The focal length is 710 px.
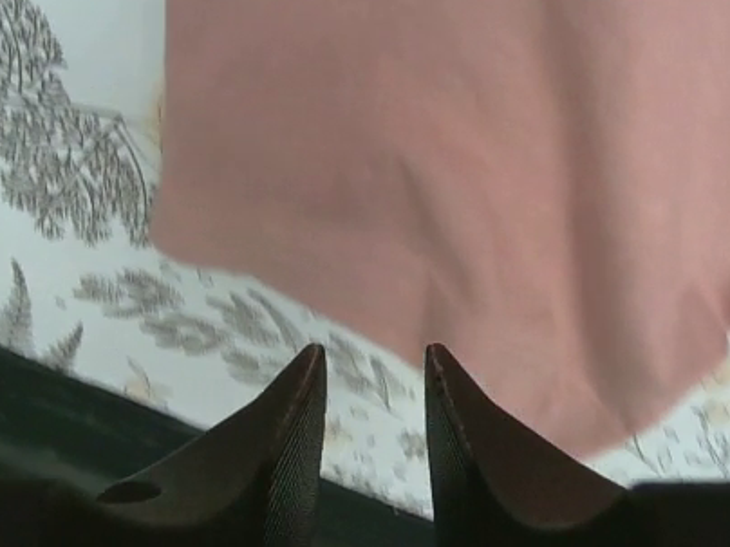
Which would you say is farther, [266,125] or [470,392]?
[266,125]

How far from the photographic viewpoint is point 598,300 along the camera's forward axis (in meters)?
0.204

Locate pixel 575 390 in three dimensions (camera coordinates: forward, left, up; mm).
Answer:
(226, -67, -38)

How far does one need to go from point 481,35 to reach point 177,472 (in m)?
0.122

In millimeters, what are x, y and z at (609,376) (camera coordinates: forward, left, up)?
(221, -77, -32)

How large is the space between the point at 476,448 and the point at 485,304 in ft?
0.396

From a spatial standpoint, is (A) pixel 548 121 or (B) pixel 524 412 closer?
(A) pixel 548 121

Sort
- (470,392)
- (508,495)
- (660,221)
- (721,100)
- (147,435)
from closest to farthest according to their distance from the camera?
1. (508,495)
2. (470,392)
3. (721,100)
4. (660,221)
5. (147,435)

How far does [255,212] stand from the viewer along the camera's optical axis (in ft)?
0.643

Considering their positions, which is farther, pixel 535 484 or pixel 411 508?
pixel 411 508

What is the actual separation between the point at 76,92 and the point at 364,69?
0.241ft

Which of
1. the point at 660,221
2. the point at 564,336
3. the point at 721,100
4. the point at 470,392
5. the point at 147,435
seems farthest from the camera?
the point at 147,435

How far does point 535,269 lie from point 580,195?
2.6 cm

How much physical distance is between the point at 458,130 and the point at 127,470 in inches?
7.13

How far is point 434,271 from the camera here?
202mm

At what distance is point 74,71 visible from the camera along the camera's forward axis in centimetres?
17.7

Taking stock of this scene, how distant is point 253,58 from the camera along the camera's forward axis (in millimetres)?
171

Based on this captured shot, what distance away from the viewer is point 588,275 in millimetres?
199

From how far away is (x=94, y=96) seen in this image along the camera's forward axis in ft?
0.591

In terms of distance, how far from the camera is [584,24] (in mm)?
159

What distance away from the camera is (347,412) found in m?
0.240

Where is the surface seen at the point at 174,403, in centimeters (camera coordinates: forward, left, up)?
(24.4, 6.5, -4.5)

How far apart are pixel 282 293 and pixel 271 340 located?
19 millimetres
